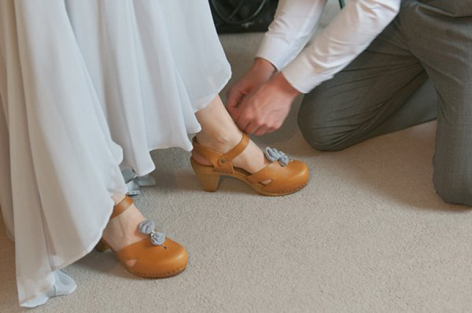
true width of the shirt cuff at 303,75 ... 0.3 feet
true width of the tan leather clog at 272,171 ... 0.3 feet
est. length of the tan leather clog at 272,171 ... 0.8 feet
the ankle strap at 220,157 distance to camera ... 7.5 feet
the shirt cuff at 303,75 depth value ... 7.4 feet
